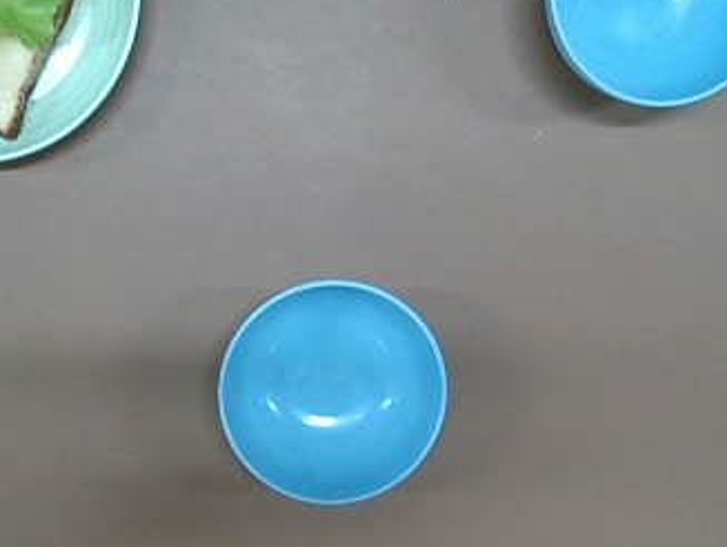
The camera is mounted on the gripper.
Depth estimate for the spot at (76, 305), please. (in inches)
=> About 20.7 in
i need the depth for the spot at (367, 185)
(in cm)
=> About 54.1 cm
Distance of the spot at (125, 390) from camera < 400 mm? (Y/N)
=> N
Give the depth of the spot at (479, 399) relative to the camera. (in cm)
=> About 56.4 cm
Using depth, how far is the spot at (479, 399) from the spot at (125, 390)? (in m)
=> About 0.228 m
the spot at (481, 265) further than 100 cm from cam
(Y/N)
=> N
